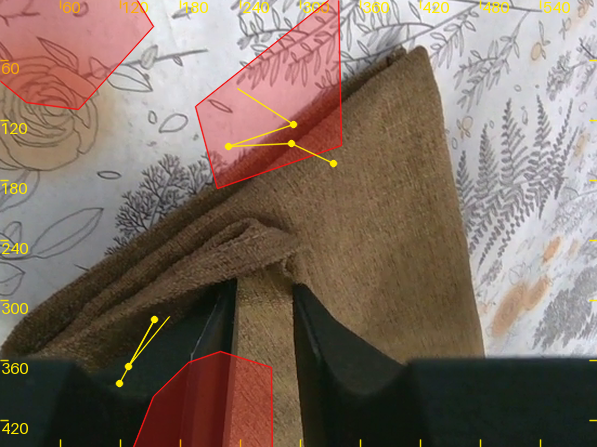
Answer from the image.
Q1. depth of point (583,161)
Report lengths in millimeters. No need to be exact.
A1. 327

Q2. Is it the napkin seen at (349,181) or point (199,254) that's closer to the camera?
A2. point (199,254)

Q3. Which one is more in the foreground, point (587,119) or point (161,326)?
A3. point (161,326)

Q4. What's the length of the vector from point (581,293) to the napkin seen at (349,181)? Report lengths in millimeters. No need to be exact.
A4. 389

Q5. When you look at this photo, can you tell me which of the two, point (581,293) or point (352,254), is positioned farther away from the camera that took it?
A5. point (581,293)

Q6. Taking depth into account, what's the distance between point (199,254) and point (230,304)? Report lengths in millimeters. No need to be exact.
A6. 17

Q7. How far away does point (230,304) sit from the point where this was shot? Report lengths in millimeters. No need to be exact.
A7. 132

